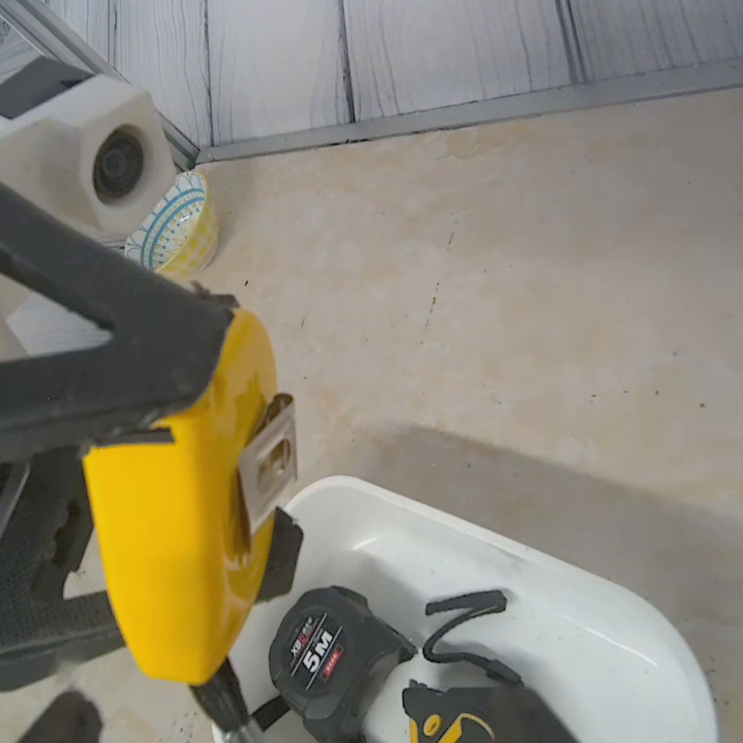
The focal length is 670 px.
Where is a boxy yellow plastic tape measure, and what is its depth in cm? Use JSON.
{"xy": [181, 546], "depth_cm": 10.2}
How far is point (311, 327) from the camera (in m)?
0.571
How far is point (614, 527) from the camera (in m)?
0.357
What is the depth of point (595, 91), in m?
0.495
